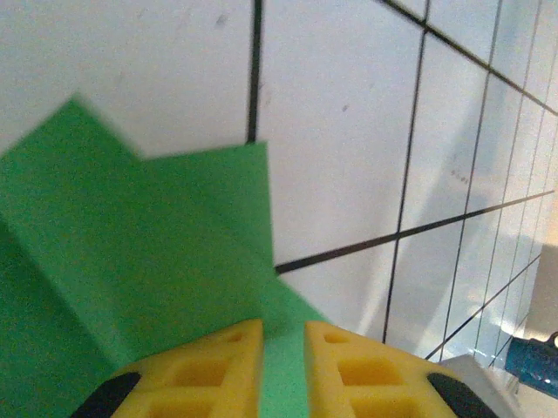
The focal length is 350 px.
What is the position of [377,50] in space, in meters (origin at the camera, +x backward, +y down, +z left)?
(-0.136, -0.064, -0.040)

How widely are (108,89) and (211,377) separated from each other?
6.4 centimetres

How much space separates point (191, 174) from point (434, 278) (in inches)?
7.63

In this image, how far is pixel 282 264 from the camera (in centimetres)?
11.9

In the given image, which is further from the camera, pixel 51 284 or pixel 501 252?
pixel 501 252

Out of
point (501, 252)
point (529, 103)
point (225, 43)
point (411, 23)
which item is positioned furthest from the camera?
point (501, 252)

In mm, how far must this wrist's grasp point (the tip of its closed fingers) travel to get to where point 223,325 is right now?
17

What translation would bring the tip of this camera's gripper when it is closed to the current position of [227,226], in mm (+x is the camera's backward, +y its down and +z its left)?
(-4, -30, 15)

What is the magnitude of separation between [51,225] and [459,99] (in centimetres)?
21.3

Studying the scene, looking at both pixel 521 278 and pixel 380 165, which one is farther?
pixel 521 278

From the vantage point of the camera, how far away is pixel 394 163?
160 mm

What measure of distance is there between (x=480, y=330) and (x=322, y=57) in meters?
0.345

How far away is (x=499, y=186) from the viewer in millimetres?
296

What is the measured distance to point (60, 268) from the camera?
0.069m

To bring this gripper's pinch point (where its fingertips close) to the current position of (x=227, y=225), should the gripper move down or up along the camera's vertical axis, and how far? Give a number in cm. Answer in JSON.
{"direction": "up", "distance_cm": 3.0}

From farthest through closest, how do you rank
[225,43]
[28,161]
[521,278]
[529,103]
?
[521,278], [529,103], [225,43], [28,161]

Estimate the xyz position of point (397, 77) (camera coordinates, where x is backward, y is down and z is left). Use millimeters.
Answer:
(-149, -58, -52)

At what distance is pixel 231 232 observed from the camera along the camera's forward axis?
99 millimetres

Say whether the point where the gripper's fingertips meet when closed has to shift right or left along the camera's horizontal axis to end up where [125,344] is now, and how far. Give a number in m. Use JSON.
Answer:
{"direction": "left", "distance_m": 0.036}

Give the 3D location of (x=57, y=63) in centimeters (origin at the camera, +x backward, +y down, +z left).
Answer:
(-6.5, -2.8, 4.2)

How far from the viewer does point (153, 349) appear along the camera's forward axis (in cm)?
8.2

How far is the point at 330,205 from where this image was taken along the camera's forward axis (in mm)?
132

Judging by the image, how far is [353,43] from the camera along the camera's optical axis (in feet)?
0.408

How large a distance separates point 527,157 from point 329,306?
325 mm

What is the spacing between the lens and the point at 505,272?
37.5 centimetres

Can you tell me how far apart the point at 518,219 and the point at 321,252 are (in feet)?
1.126

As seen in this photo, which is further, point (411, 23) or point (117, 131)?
point (411, 23)
